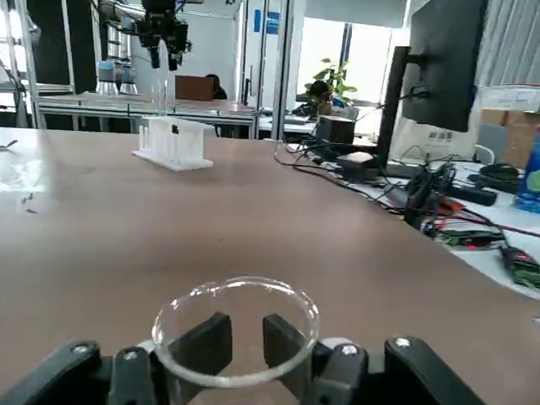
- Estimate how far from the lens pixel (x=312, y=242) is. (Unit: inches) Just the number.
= 16.7
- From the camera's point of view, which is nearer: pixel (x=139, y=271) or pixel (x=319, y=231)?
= pixel (x=139, y=271)
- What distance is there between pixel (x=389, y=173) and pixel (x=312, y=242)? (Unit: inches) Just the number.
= 22.4
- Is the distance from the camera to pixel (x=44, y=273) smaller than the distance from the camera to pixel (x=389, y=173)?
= Yes
